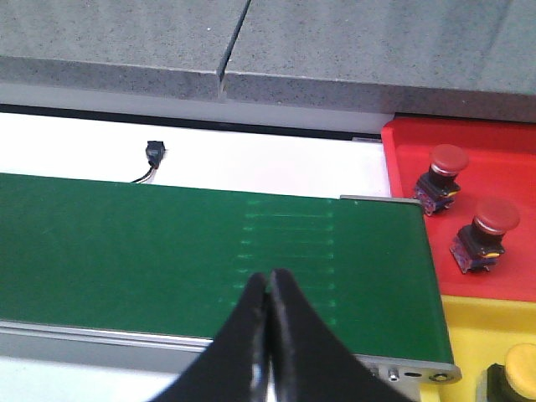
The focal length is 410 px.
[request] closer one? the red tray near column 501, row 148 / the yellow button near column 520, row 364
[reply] I'd say the yellow button.
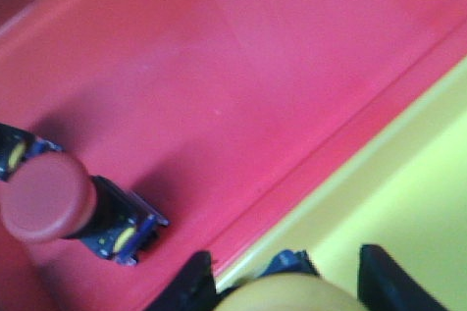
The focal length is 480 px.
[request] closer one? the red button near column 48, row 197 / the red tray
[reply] I'd say the red button.
